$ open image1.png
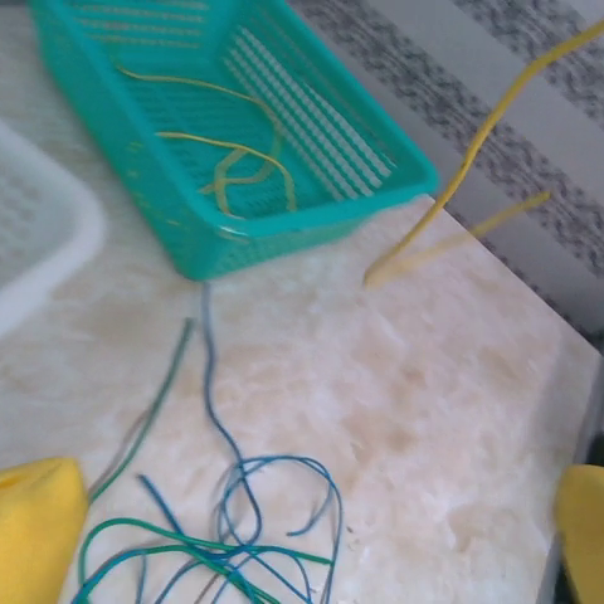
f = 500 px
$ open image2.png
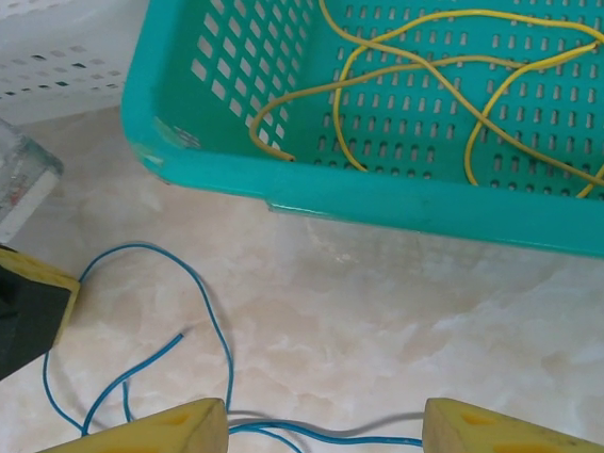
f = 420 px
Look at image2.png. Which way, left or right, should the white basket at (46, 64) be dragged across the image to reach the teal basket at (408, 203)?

right

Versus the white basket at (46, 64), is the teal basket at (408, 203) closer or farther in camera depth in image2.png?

closer

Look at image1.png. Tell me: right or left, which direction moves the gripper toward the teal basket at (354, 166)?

right

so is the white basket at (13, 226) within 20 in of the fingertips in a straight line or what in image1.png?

yep

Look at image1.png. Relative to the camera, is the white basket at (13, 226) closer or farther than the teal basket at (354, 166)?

closer

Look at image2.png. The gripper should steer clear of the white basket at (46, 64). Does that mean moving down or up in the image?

down

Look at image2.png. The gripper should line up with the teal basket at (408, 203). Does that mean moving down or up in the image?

up

